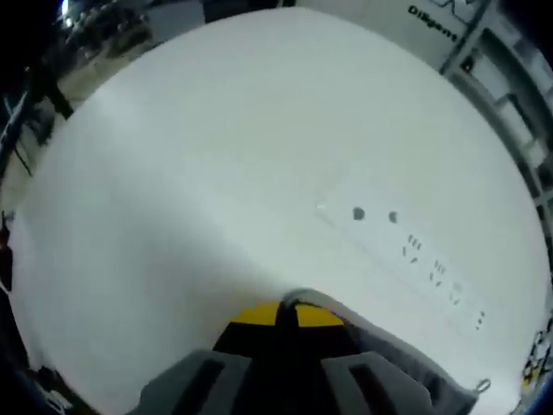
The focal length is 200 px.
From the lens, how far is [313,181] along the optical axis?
159 mm

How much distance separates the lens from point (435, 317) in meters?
0.120

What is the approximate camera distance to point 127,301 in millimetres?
113

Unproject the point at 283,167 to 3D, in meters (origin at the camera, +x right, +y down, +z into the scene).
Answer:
(0.005, -0.033, 0.162)

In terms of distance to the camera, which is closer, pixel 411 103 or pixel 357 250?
pixel 357 250

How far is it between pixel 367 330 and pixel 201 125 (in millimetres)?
230

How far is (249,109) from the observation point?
7.29 inches

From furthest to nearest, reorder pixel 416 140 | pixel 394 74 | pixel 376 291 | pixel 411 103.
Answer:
1. pixel 394 74
2. pixel 411 103
3. pixel 416 140
4. pixel 376 291

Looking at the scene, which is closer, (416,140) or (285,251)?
(285,251)

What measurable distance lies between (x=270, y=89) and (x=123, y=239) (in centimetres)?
21.7

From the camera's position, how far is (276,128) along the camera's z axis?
0.177m

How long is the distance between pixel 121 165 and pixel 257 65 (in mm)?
211

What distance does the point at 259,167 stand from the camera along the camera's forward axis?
16.1cm

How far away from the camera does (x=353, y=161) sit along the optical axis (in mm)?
170

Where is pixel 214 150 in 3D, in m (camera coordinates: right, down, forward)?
(-0.054, -0.051, 0.164)

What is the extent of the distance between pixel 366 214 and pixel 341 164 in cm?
5.0

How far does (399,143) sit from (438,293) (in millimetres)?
168

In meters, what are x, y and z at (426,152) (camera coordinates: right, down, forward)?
(0.187, -0.071, 0.188)

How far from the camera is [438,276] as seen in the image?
13.5 centimetres

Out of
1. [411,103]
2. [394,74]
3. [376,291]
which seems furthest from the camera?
[394,74]

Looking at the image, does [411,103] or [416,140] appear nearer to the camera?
[416,140]

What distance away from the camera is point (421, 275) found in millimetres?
135
